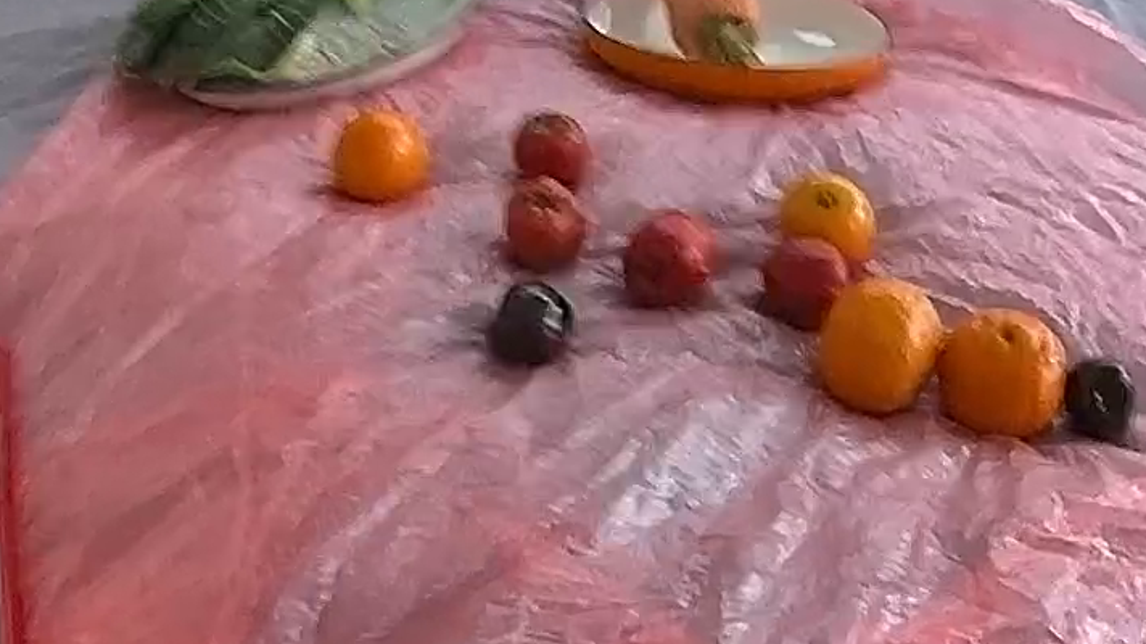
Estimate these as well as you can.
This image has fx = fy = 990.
In terms of distance from the viewer, the carrot @ x=713, y=12 is, compared with the orange @ x=884, y=332, farther.
Vertical direction of the carrot @ x=713, y=12 from the orange @ x=884, y=332 in the frame: up
